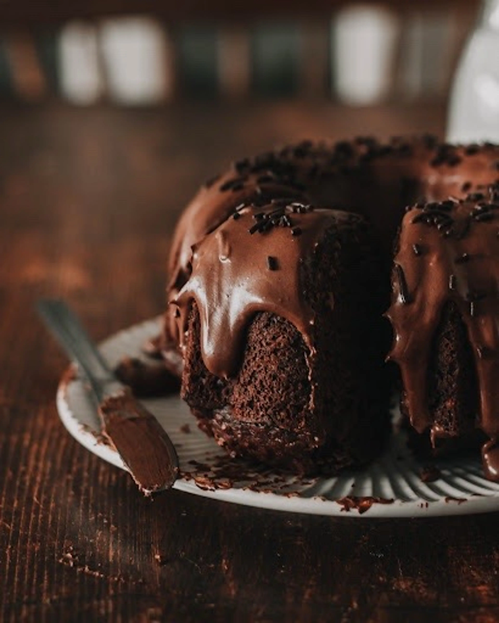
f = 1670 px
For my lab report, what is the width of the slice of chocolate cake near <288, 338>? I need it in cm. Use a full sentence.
The physical width of the slice of chocolate cake near <288, 338> comes out to 6.8 cm.

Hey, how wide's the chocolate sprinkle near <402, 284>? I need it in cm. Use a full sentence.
A gripper closing on the chocolate sprinkle near <402, 284> needs an opening of about 0.3 cm.

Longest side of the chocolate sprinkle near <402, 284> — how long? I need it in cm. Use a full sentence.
Judging from the image, the chocolate sprinkle near <402, 284> is about 1.3 cm long.

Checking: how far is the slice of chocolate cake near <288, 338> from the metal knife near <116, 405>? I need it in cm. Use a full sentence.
Between the slice of chocolate cake near <288, 338> and the metal knife near <116, 405>, the distance is 8.2 cm.

